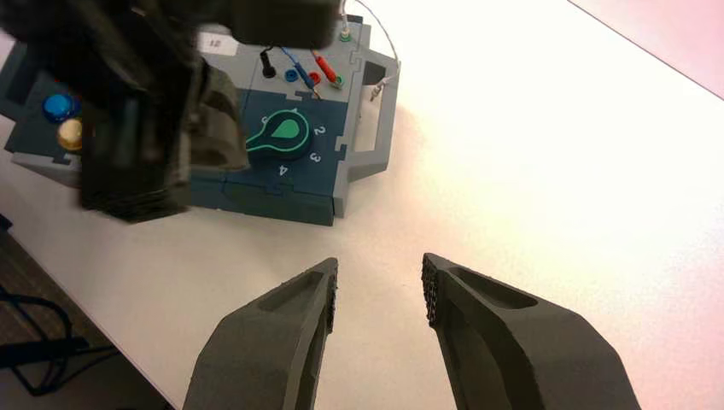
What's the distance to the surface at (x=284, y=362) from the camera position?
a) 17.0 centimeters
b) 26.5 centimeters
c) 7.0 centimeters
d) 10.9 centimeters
c
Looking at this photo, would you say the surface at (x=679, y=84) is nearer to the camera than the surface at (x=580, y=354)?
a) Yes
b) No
b
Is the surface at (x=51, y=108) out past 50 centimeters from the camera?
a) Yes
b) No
b
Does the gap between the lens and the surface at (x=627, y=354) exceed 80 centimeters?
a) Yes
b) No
b
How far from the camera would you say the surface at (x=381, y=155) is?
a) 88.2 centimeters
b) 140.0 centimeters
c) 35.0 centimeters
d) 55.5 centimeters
c
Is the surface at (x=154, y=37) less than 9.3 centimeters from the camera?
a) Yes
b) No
b
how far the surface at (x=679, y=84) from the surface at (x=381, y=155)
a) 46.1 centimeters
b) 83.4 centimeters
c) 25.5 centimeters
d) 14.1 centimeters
a
